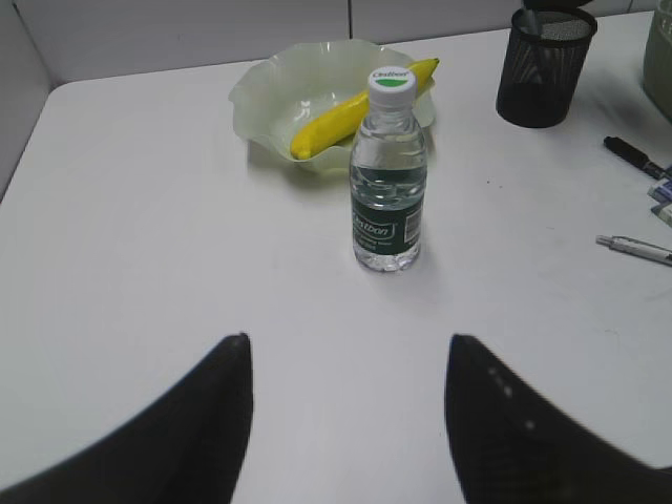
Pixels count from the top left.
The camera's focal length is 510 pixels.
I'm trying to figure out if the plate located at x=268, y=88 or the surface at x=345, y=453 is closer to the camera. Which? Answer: The surface at x=345, y=453.
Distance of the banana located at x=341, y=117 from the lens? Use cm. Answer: 53.7 centimeters.
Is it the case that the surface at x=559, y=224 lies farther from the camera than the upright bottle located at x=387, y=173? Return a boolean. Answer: True
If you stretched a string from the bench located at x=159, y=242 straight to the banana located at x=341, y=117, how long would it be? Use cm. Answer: 22.1 centimeters.
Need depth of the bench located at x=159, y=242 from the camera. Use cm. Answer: 47.8 centimeters.
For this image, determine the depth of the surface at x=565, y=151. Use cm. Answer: 54.0 centimeters.
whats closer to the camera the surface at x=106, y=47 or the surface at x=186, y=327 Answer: The surface at x=186, y=327.
